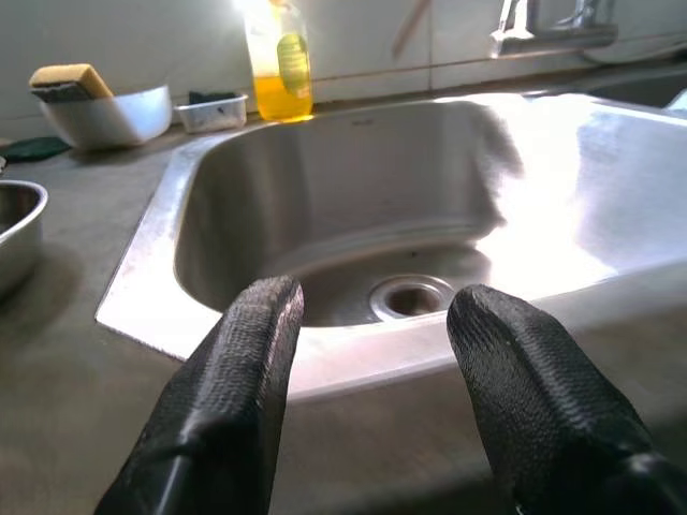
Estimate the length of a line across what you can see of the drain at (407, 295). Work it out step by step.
Real span ≈ 10.3 cm
Edges: (371, 301), (451, 288)
Span in pixels = √((451 − 371)² + (301 − 288)²) = 81 px
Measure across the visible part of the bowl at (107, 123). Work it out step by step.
Real span ≈ 5.0 cm
Edges: (104, 98), (111, 147)
Span in pixels = √((111 − 104)² + (147 − 98)²) = 49 px
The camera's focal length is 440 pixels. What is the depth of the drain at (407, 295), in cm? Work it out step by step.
Depth = focal length × real span ÷ span in pixels = 440 × 10.3 ÷ 81 = 56.0 cm
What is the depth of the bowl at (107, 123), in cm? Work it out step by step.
Depth = focal length × real span ÷ span in pixels = 440 × 5.0 ÷ 49 = 44.9 cm
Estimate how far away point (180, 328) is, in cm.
16.7
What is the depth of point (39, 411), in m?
0.136
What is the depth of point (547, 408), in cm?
6.1
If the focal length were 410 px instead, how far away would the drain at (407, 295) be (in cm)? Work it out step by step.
Depth = focal length × real span ÷ span in pixels = 410 × 10.3 ÷ 81 = 52.1 cm
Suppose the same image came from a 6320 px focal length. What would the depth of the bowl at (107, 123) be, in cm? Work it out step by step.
Depth = focal length × real span ÷ span in pixels = 6320 × 5.0 ÷ 49 = 644.9 cm
